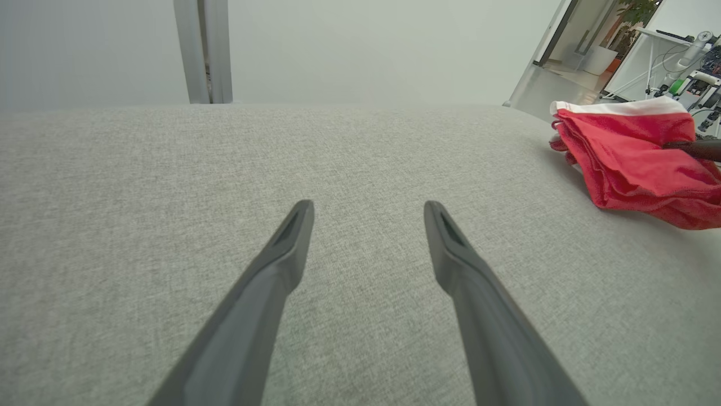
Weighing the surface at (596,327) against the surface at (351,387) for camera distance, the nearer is the surface at (351,387).
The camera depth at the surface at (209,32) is 45.5 centimeters.
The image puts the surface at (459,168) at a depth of 24.4 centimeters.
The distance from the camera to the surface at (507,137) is 34.3 centimeters.
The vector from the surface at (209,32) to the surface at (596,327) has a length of 60.8 centimeters.
